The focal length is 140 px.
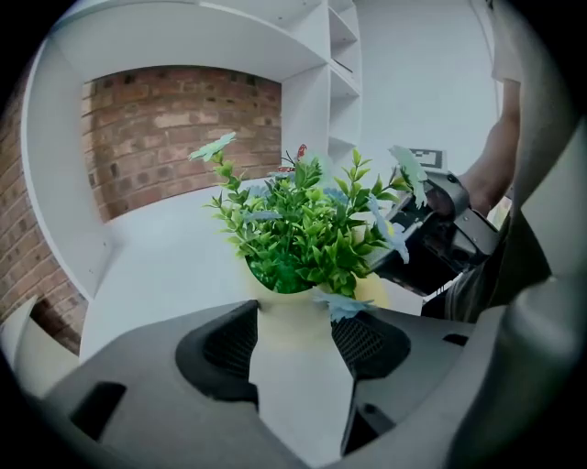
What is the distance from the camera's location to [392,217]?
11.7 cm

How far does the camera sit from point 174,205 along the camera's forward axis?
352 millimetres

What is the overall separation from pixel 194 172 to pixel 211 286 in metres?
0.444

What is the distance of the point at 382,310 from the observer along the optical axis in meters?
0.062

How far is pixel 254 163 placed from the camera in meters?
0.573

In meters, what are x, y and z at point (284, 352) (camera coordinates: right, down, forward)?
(-0.009, 0.119, 0.112)

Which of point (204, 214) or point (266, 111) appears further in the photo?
point (266, 111)

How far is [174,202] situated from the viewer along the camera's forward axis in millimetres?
349

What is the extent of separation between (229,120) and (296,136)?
0.271 meters

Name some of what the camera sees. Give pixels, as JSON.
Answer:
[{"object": "flower pot", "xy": [287, 302]}]

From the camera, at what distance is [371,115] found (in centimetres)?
47.2

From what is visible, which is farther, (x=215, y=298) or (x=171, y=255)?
(x=171, y=255)

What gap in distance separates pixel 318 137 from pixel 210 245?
468 mm

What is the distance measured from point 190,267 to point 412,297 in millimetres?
384

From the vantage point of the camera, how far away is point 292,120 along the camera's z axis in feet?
1.507

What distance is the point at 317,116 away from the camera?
387 millimetres

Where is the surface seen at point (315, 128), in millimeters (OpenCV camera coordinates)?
(75, -361, 411)

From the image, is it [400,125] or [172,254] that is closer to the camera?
[172,254]
